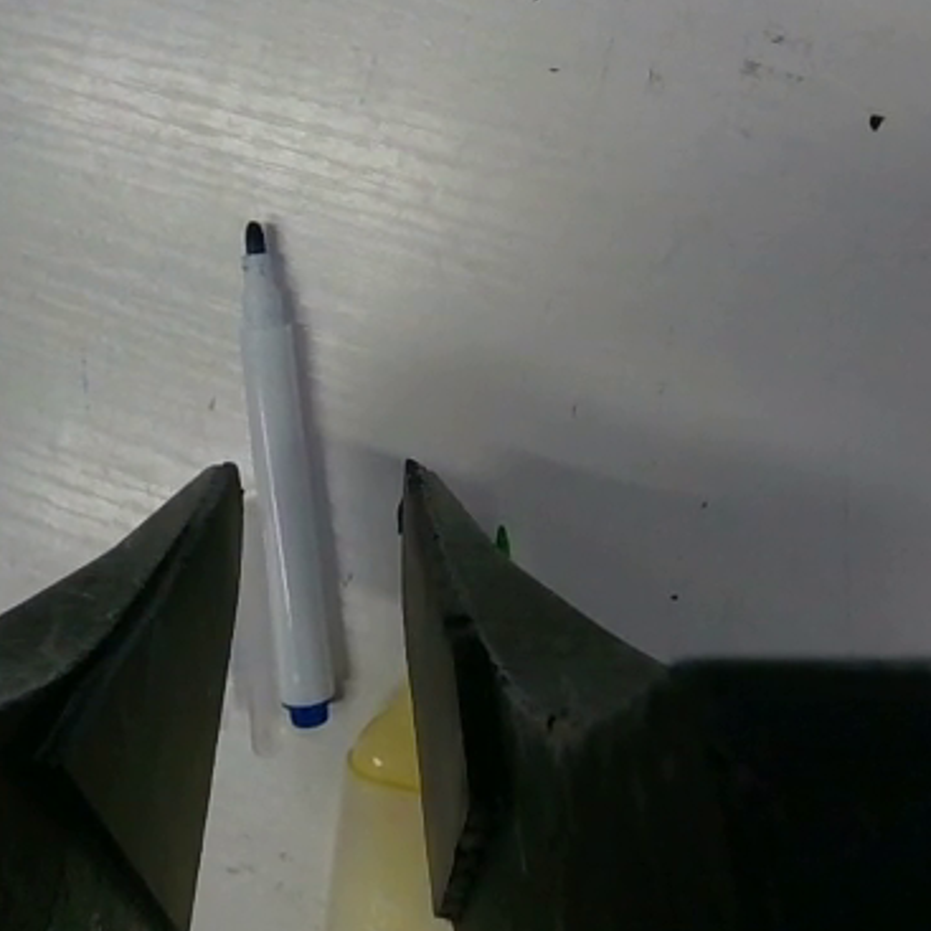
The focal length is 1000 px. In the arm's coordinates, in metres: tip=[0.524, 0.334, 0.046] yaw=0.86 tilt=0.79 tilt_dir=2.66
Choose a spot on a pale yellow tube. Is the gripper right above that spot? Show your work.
Pale yellow tube: pixel (379, 858)
Spot straight below the gripper: (353, 463)
Gap right in the picture: about 0.005 m
Gap up in the picture: about -0.072 m
Picture right, in the arm's axes = (cos(yaw), sin(yaw)) = (cos(0.86), sin(0.86)) = (0.652, 0.758)
Picture up, in the arm's axes = (-sin(yaw), cos(yaw)) = (-0.758, 0.652)
Move = gap right * picture right + gap up * picture up = 0.005 * (0.652, 0.758) + (-0.072) * (-0.758, 0.652) = (0.058, -0.043) m
Target = tip + move = (0.524, 0.334) + (0.058, -0.043) = (0.582, 0.291) m
Length of the move = sqrt(0.058^2 + (-0.043)^2) = 0.072 m
Lined up (within 0.02 m)? 0.072 >= 0.02, so no
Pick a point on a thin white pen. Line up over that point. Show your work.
Thin white pen: pixel (287, 503)
Spot straight below the gripper: (353, 463)
Gap right in the picture: about -0.011 m
Gap up in the picture: about -0.008 m
Picture right, in the arm's axes = (cos(yaw), sin(yaw)) = (cos(0.86), sin(0.86)) = (0.652, 0.758)
Picture up, in the arm's axes = (-sin(yaw), cos(yaw)) = (-0.758, 0.652)
Move = gap right * picture right + gap up * picture up = -0.011 * (0.652, 0.758) + (-0.008) * (-0.758, 0.652) = (-0.001, -0.014) m
Target = tip + move = (0.524, 0.334) + (-0.001, -0.014) = (0.523, 0.320) m
Length of the move = sqrt((-0.001)^2 + (-0.014)^2) = 0.014 m
Lined up to begin with (within 0.02 m)? 0.014 < 0.02, so yes
